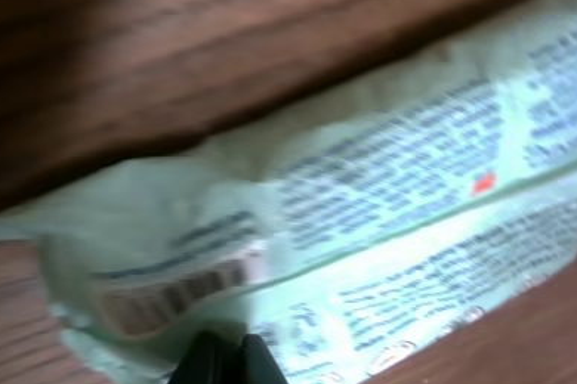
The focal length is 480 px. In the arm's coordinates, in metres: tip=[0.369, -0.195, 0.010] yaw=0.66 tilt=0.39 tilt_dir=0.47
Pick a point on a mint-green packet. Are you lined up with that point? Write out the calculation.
Mint-green packet: pixel (360, 217)
Where the gripper would land: (195, 298)
Gap right in the picture ≈ 0.024 m
Gap up in the picture ≈ 0.029 m
Picture right, in the arm's axes = (cos(yaw), sin(yaw)) = (cos(0.66), sin(0.66)) = (0.790, 0.613)
Picture up, in the arm's axes = (-sin(yaw), cos(yaw)) = (-0.613, 0.790)
Move = gap right * picture right + gap up * picture up = 0.024 * (0.790, 0.613) + 0.029 * (-0.613, 0.790) = (0.001, 0.038) m
Goal = tip + move = (0.369, -0.195) + (0.001, 0.038) = (0.370, -0.157) m
Distance to move = sqrt(0.001^2 + 0.038^2) = 0.038 m
Lined up (within 0.02 m)? 0.038 >= 0.02, so no
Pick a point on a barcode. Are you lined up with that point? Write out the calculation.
Barcode: pixel (142, 309)
Where the gripper would land: (195, 298)
Gap right in the picture ≈ -0.014 m
Gap up in the picture ≈ 0.016 m, after correcting for the viewing angle (in raw pixels, the point is below the landing spot)
Picture right, in the arm's axes = (cos(yaw), sin(yaw)) = (cos(0.66), sin(0.66)) = (0.790, 0.613)
Picture up, in the arm's axes = (-sin(yaw), cos(yaw)) = (-0.613, 0.790)
Move = gap right * picture right + gap up * picture up = -0.014 * (0.790, 0.613) + 0.016 * (-0.613, 0.790) = (-0.021, 0.004) m
Goal = tip + move = (0.369, -0.195) + (-0.021, 0.004) = (0.348, -0.191) m
Distance to move = sqrt((-0.021)^2 + 0.004^2) = 0.021 m
Lined up (within 0.02 m)? 0.021 >= 0.02, so no
